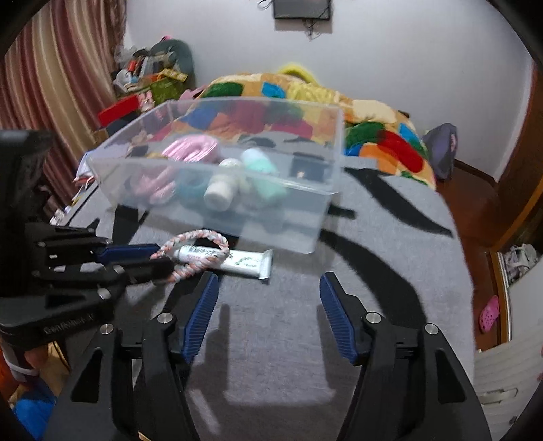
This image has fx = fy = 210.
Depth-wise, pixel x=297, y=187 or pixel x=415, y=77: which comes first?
pixel x=297, y=187
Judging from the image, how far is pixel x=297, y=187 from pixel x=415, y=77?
173.3 centimeters
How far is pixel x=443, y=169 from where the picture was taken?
110.0 centimeters
